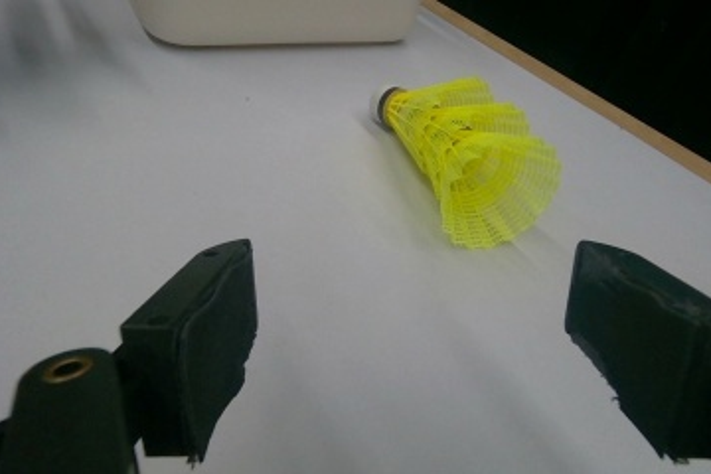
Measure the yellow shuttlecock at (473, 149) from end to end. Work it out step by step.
Actual size ≈ 9.7 cm
Edge pixels: (433, 85), (523, 229)
Apparent size = √((523 - 433)² + (229 - 85)²) = 170 px
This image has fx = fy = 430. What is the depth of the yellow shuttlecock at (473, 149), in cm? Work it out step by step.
Depth = focal length · actual size / apparent size = 430 · 9.7 / 170 = 24.5 cm
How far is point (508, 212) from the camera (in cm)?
23.3
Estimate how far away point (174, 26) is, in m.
0.31
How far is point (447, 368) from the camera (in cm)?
17.5
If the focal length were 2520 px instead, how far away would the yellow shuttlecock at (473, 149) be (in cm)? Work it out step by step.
Depth = focal length · actual size / apparent size = 2520 · 9.7 / 170 = 143.8 cm
